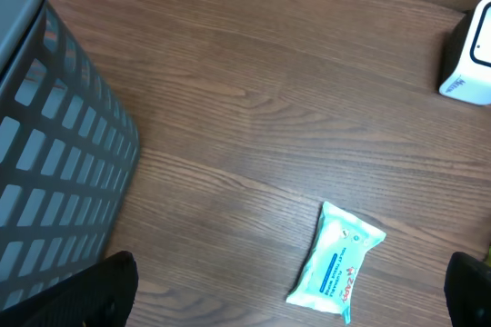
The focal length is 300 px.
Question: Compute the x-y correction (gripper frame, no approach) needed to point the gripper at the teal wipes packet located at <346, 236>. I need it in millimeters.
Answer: 75 millimeters right, then 174 millimeters down

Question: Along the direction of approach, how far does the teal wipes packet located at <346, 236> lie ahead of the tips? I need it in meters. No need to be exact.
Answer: 0.22 meters

